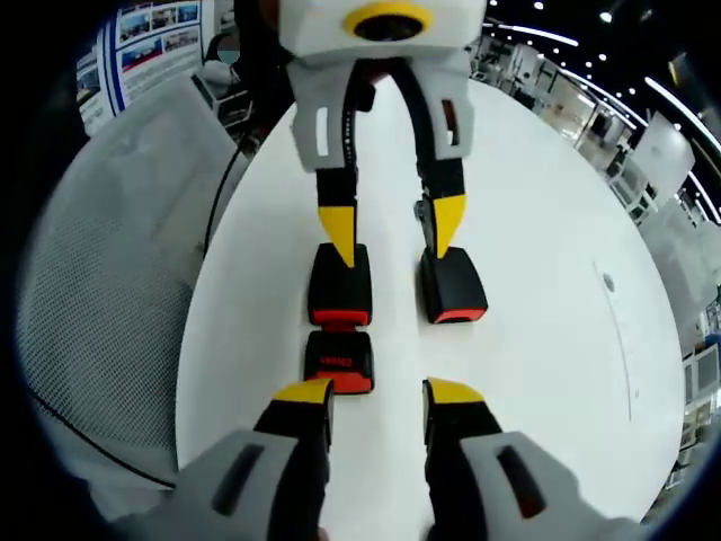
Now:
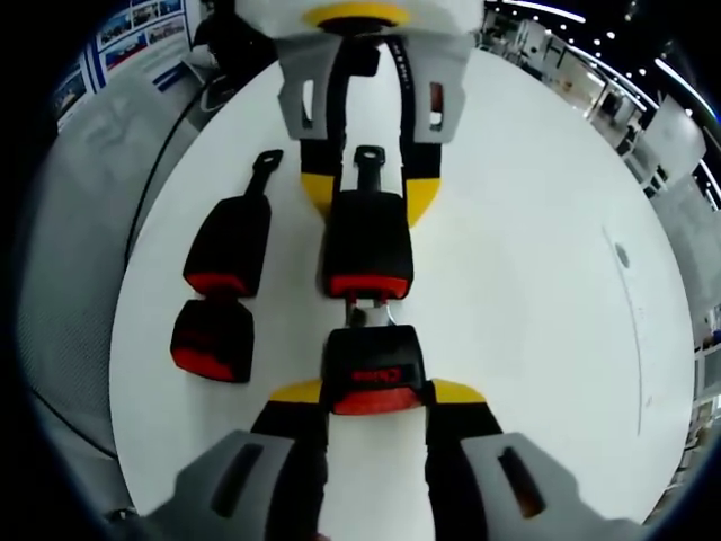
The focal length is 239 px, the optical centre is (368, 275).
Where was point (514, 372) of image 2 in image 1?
[537, 370]
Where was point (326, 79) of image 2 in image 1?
moved
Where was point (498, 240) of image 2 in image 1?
[522, 280]
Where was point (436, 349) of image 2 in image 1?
[492, 357]
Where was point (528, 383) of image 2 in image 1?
[547, 377]
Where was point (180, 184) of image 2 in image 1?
[248, 214]
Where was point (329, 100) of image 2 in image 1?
moved
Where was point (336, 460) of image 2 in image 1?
hidden
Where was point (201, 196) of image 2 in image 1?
[280, 231]
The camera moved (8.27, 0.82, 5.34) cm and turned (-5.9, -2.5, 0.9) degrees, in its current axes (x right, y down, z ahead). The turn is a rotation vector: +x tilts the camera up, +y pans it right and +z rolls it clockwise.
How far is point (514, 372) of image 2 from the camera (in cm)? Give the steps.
Same point in image 1: (537, 370)
Lens distortion: too large to triangulate
Depth ≈ 13.3 cm
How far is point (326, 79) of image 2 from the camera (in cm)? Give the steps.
Same point in image 1: it moved, so can't triangulate
Depth ≈ 8.8 cm
